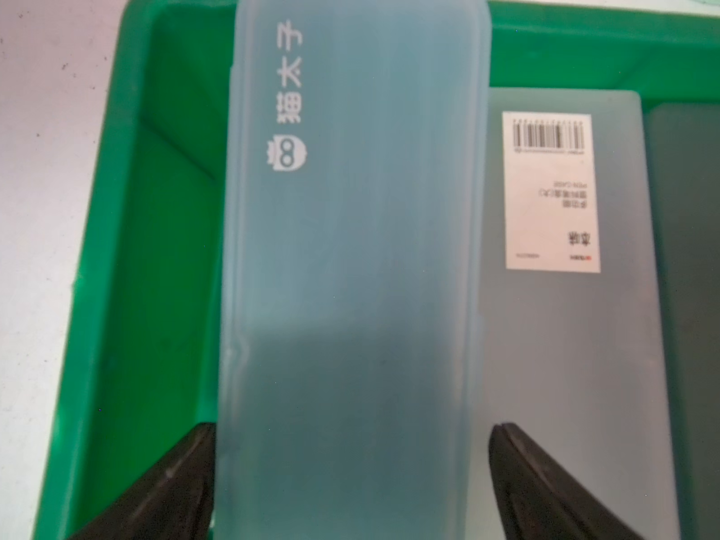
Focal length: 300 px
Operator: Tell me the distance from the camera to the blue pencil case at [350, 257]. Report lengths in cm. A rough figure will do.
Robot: 9 cm
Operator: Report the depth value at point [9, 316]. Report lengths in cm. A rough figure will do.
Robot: 15 cm
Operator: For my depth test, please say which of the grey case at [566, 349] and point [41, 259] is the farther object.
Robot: point [41, 259]
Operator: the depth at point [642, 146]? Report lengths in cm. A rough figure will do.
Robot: 12 cm
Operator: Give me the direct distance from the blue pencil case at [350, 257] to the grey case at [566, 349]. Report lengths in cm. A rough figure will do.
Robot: 9 cm
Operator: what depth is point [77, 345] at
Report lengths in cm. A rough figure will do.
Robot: 10 cm
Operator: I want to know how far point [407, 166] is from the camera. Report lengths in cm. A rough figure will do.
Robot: 9 cm
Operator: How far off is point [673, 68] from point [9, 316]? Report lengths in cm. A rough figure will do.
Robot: 32 cm
